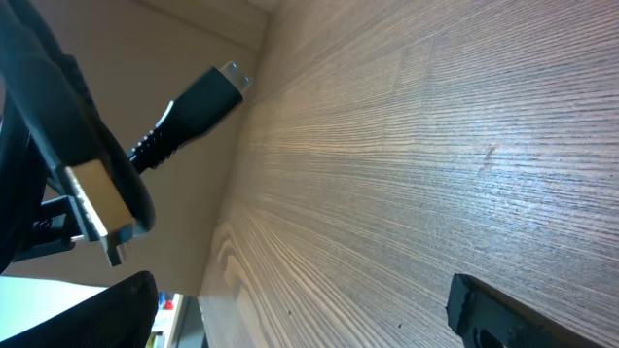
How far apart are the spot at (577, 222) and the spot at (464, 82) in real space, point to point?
The real-world distance between the spot at (577, 222) and the spot at (464, 82) is approximately 11.1 cm.
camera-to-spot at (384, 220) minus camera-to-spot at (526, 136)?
The spot at (384, 220) is more remote from the camera than the spot at (526, 136) by 8.4 cm.
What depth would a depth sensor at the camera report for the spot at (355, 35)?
The distance between the lens and the spot at (355, 35) is 36.5 cm.
